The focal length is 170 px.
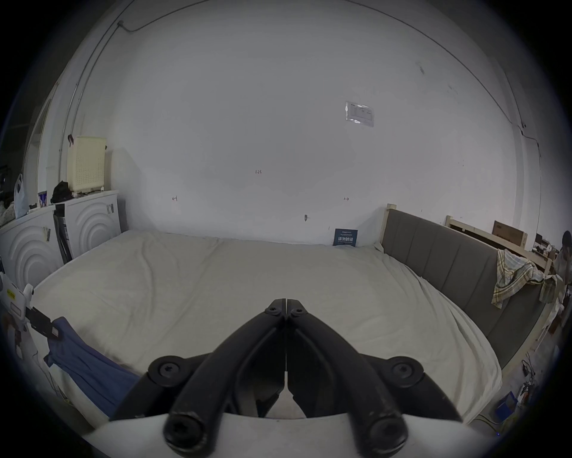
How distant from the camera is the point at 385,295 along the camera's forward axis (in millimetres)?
573

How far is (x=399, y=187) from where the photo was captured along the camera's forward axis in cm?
109.8

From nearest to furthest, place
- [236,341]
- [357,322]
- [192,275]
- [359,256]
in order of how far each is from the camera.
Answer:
[236,341], [357,322], [192,275], [359,256]

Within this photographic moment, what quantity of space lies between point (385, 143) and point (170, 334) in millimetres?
1554

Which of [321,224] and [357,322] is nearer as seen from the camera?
[357,322]

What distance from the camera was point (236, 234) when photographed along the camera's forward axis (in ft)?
3.815

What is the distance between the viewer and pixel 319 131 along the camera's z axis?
992mm

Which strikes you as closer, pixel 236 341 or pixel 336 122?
pixel 236 341

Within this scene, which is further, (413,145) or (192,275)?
(413,145)

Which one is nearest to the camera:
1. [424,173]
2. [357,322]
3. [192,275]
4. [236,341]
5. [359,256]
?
[236,341]

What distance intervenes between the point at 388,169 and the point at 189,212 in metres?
1.504

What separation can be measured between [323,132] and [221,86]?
817mm

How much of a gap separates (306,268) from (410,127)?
1.370 m

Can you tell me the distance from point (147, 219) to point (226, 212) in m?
0.751

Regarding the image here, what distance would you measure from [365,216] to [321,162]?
50.0cm

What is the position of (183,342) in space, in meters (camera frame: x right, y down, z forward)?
(-0.269, 0.297, 0.324)

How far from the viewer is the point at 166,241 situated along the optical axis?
2.979 feet

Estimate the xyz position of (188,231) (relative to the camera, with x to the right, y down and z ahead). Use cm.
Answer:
(-73.9, 1.5, 115.0)

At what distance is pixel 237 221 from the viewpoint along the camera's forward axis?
1.138 meters

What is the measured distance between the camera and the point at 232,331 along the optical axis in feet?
1.314

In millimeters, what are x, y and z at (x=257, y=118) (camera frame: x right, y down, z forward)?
(-190, -732, 959)

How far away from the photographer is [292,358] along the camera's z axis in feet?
0.270

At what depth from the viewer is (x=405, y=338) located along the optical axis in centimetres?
35.9
